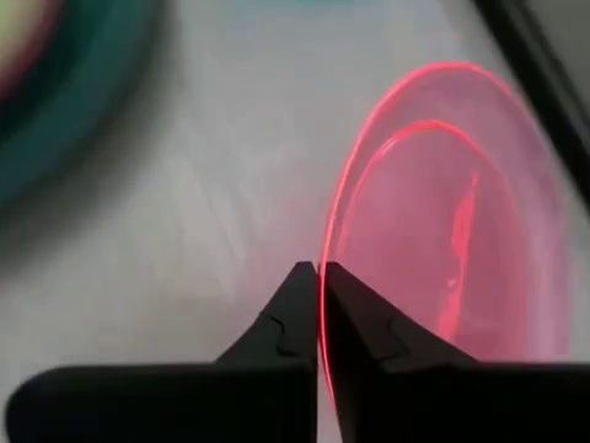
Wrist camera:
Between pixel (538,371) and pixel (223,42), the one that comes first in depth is pixel (538,371).
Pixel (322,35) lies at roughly 0.229m from the camera.
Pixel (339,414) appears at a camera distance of 0.083m.
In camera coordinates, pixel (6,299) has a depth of 0.148m.
